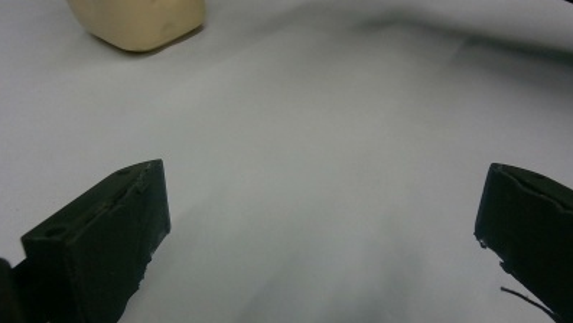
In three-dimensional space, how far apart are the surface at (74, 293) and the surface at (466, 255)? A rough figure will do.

They're about 0.15 m apart.

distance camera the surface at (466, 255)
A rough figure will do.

Depth: 0.15 m.

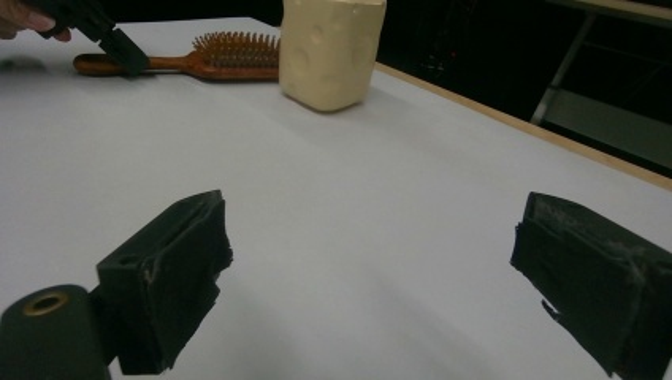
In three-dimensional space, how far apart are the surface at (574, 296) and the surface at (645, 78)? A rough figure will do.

They're about 1.74 m apart.

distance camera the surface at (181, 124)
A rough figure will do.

Depth: 0.31 m.

